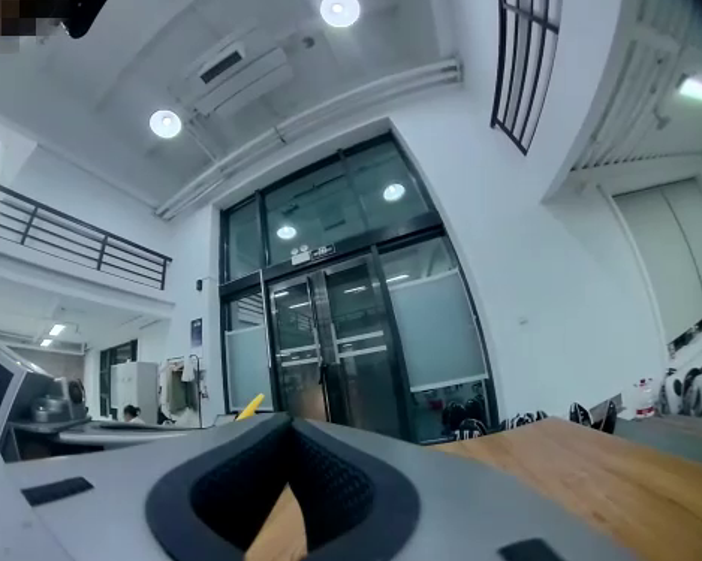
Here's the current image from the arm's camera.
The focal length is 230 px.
Question: I wonder if the spot at pixel (x=315, y=389) is further away from the camera than the spot at pixel (x=318, y=225).
Answer: No.

Question: Please compute the straight-line distance between the spot at pixel (x=231, y=106) and the spot at pixel (x=318, y=225). (Unit: metres) A rough figure will do. Digits only.
Answer: 2.2

Question: Compute the depth of the spot at pixel (x=180, y=415) in camera coordinates. (Unit: metres) A rough figure will do. Digits only.
Answer: 2.2

Question: Is the spot at pixel (x=180, y=178) located more distant from the camera compared to the spot at pixel (x=322, y=376)?
Answer: Yes.

Question: Range to the spot at pixel (x=319, y=293) in metres? A rough figure will do. Digits only.
Answer: 2.8

Question: I'd like to know the distance between the spot at pixel (x=315, y=389) and the spot at pixel (x=322, y=376). (Unit: metres) A rough figure will do. Digits only.
Answer: 0.2

